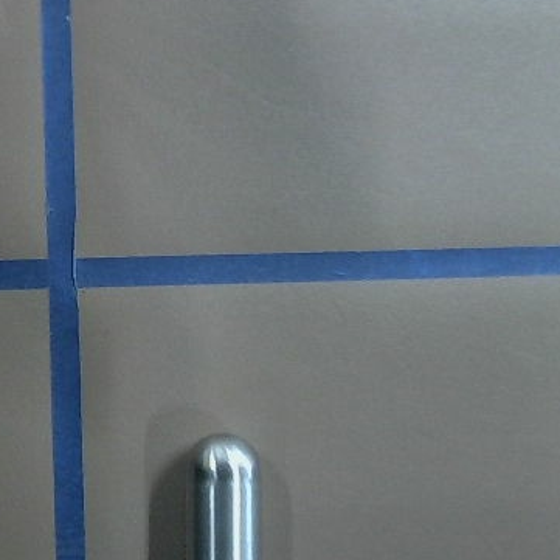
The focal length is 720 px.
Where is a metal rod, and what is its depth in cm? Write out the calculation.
Position in the image: (224, 472)
Endpoints: (191, 547), (258, 547)
Size in pixels = 258 − 191 = 67 px
Actual size ≈ 2.2 cm
Depth = focal length × actual size / size in pixels = 720 × 2.2 / 67 = 23.6 cm
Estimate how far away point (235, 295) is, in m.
0.24
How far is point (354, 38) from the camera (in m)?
0.24
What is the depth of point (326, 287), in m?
0.24
